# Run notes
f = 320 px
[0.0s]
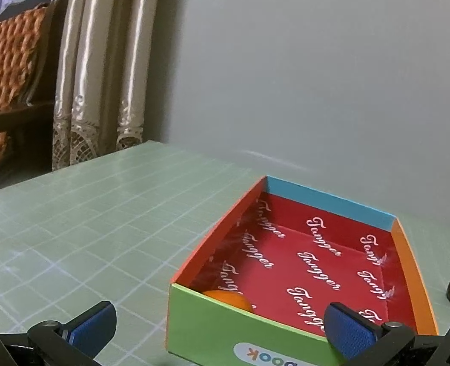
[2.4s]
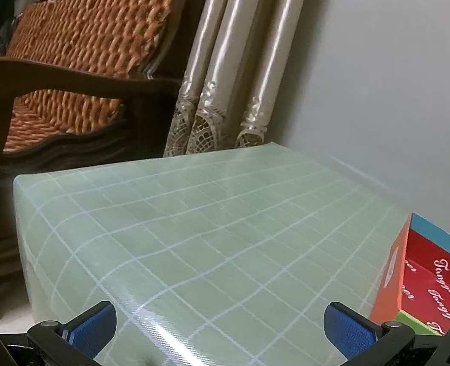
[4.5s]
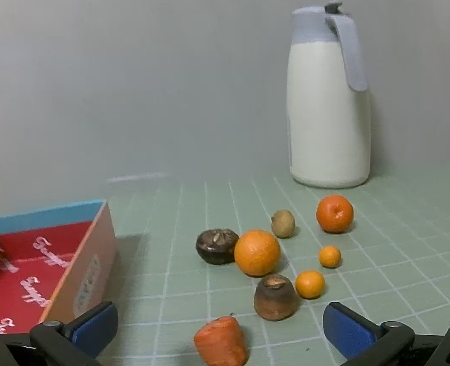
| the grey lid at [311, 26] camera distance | 379 millimeters |
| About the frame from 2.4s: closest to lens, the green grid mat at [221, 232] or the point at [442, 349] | the point at [442, 349] |
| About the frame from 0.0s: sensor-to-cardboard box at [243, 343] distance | 149 millimeters |
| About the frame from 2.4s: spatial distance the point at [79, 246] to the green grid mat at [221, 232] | 124 millimeters |
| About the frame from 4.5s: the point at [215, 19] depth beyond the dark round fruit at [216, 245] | 211 millimeters |
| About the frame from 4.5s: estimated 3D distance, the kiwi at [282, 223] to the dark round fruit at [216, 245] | 71 millimeters |
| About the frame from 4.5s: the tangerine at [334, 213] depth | 294 millimeters |
